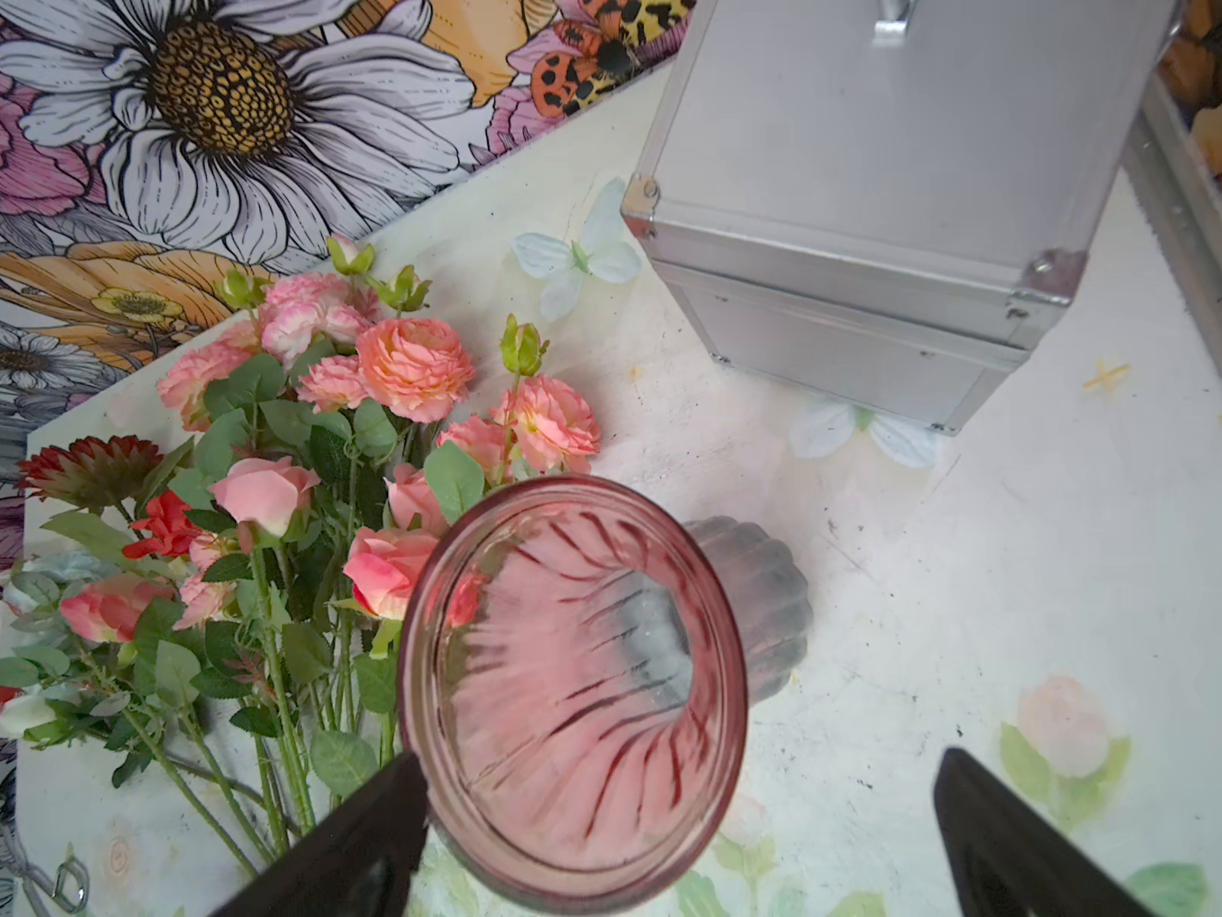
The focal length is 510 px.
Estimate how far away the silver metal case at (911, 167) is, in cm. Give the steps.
True size ≈ 15.7 cm
Opposite edges: (670, 78), (1094, 235)
Size in pixels = √((1094 - 670)² + (235 - 78)²) = 452 px
Distance from the camera = focal length · true size / size in pixels = 510 · 15.7 / 452 = 17.7 cm
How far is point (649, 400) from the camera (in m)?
0.367
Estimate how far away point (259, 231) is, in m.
0.473
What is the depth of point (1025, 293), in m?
0.153
